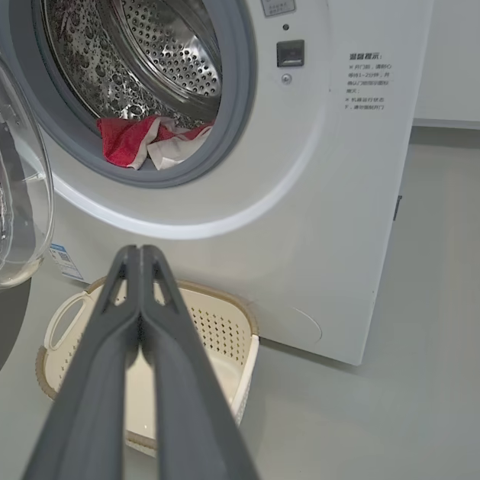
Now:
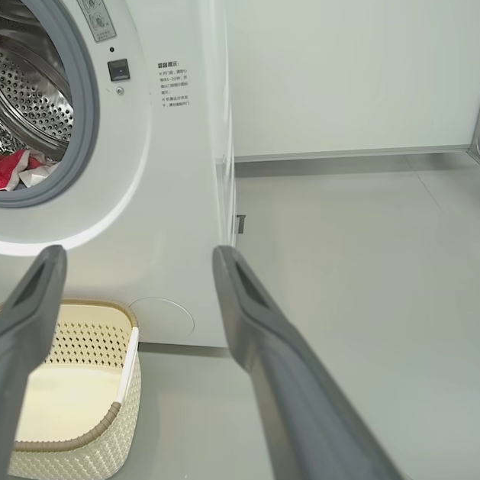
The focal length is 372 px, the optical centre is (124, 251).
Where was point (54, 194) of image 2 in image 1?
[187, 180]
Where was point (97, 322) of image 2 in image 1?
[211, 311]
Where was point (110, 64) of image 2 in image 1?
[279, 45]
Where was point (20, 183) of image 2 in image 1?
[147, 159]
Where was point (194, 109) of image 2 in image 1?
[388, 114]
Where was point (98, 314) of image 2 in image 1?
[212, 305]
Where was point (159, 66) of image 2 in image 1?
[351, 57]
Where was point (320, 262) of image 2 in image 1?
out of view
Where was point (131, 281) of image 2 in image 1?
[257, 280]
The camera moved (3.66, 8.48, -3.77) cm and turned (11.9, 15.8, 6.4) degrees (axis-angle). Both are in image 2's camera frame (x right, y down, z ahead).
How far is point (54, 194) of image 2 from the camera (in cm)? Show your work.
Match in image 1: (187, 180)
Lens distortion: small
Corrected for the turn = (187, 180) rotated by (-11.9, -15.8, -6.4) degrees = (79, 258)
Shift in y = 258 - 194 = 64 px
Pixels from centre = 258 - 251 = 7 px
Depth = (focal length × move down - pixels from centre × move ahead) / shift = (372 × 8.48 - 7 × (-3.77)) / 64 = (3154.56 - (-26.39)) / 64 = 3180.95 / 64 = 49.7 cm
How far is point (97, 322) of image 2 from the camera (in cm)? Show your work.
Match in image 1: (211, 311)
Lens distortion: small
Corrected for the turn = (211, 311) rotated by (-11.9, -15.8, -6.4) degrees = (119, 387)
Shift in y = 387 - 322 = 65 px
Pixels from centre = 387 - 251 = 136 px
Depth = (focal length × move down - pixels from centre × move ahead) / shift = (372 × 8.48 - 136 × (-3.77)) / 65 = (3154.56 - (-512.72)) / 65 = 3667.28 / 65 = 56.4 cm
